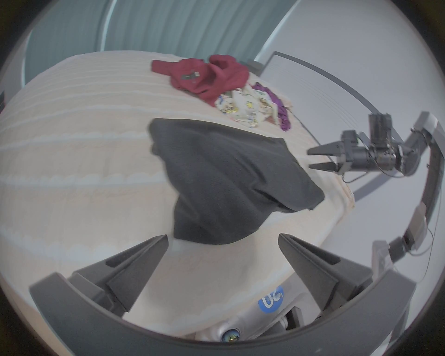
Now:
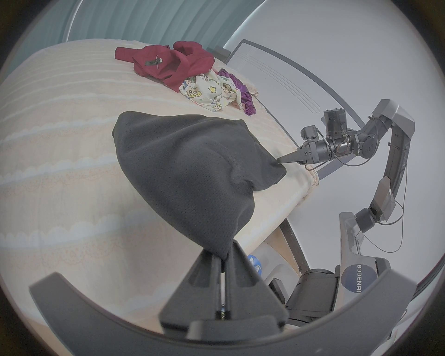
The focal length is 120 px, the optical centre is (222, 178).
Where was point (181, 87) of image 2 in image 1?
[217, 102]
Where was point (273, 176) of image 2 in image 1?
[310, 200]
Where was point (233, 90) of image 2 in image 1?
[269, 105]
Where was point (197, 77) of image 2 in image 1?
[234, 92]
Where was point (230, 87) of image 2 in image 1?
[266, 102]
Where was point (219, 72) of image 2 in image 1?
[254, 86]
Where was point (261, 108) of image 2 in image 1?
[296, 123]
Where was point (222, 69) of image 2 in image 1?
[256, 83]
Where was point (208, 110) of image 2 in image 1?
[245, 127]
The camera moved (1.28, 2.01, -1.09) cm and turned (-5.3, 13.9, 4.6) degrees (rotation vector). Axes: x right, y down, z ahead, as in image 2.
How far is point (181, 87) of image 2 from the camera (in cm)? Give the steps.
In image 1: (217, 102)
Lens distortion: too large to triangulate
Estimated depth ~ 26.2 cm
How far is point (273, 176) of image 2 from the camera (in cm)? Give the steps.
In image 1: (310, 200)
Lens distortion: too large to triangulate
Estimated depth ~ 25.9 cm
